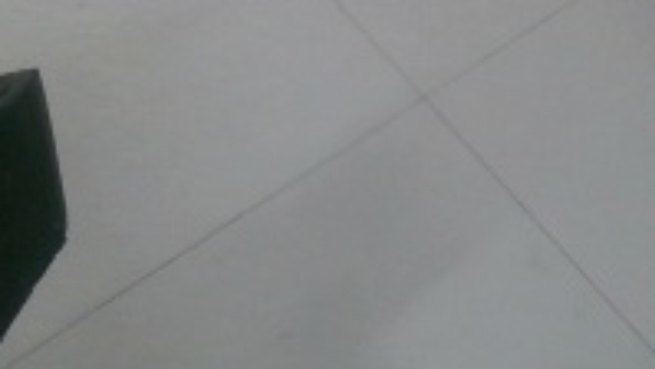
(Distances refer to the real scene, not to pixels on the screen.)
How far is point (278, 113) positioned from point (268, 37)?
26mm

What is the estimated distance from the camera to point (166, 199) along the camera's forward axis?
0.611ft

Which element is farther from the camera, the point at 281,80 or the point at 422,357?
the point at 281,80

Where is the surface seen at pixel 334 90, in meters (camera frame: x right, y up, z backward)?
(0.002, 0.028, -0.209)

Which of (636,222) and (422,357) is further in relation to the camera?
(636,222)

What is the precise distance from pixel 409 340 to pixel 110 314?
7.2 centimetres

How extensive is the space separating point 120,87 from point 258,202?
0.166 feet

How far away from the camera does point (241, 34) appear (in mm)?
213

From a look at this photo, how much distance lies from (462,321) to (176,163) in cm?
8.5

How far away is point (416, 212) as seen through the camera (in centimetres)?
19.6

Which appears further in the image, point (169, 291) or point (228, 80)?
point (228, 80)

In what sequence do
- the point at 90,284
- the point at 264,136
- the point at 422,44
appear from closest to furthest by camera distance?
the point at 90,284
the point at 264,136
the point at 422,44

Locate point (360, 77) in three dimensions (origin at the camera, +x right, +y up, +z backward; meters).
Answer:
(0.010, 0.032, -0.213)

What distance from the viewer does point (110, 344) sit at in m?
0.168

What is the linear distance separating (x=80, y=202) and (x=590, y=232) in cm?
13.9

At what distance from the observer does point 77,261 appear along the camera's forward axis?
0.576 feet

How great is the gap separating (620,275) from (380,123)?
0.263ft

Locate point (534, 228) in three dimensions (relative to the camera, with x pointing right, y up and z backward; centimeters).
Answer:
(5.9, -1.2, -20.0)

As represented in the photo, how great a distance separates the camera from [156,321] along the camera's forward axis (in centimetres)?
17.2

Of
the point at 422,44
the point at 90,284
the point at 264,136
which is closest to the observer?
the point at 90,284

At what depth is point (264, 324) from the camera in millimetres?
176

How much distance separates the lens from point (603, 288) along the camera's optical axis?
0.640ft

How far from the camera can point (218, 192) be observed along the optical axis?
18.9 cm
